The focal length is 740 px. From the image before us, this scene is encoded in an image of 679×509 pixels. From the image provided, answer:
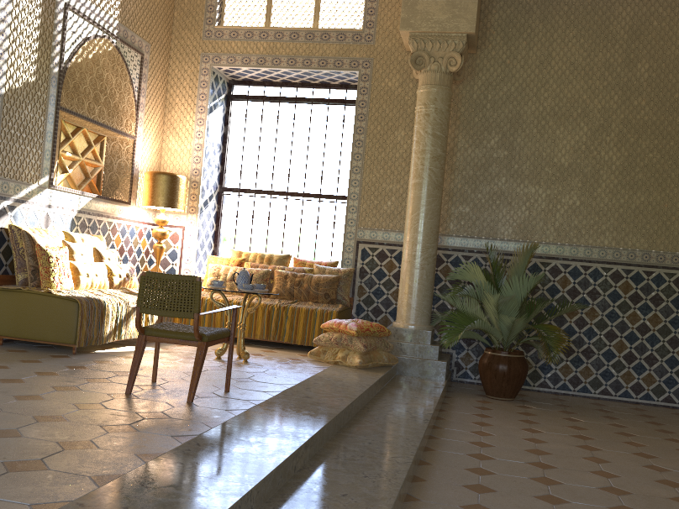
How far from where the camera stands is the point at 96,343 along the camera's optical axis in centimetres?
971

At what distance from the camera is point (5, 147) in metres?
9.66

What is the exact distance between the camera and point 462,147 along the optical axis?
13.0 meters

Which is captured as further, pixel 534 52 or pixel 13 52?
pixel 534 52

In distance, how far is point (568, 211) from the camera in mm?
12653

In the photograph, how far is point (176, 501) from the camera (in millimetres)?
4159

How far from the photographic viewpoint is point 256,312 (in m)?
12.3

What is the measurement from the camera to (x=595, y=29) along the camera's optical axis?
12.7 metres

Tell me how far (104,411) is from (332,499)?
92.0 inches

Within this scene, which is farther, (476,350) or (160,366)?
(476,350)

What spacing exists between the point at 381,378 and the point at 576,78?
6.36 metres

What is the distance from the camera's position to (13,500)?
3914 millimetres

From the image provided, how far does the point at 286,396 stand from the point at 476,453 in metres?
2.05

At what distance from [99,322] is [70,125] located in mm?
3631

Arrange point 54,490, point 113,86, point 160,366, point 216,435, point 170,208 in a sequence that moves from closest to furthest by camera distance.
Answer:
point 54,490 → point 216,435 → point 160,366 → point 113,86 → point 170,208

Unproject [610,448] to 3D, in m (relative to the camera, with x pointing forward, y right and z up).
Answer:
(8.51, 3.10, -2.23)

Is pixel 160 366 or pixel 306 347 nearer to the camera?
pixel 160 366

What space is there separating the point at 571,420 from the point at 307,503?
6.28 metres

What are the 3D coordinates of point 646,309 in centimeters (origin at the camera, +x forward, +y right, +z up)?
(1234, 507, -91)

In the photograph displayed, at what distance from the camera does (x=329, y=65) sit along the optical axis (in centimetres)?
1356

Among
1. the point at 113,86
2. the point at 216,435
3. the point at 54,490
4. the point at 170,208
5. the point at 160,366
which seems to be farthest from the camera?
the point at 170,208

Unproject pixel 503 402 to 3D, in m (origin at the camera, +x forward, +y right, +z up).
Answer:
(11.15, 2.47, -2.23)

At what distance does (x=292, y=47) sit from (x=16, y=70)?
5.37 metres
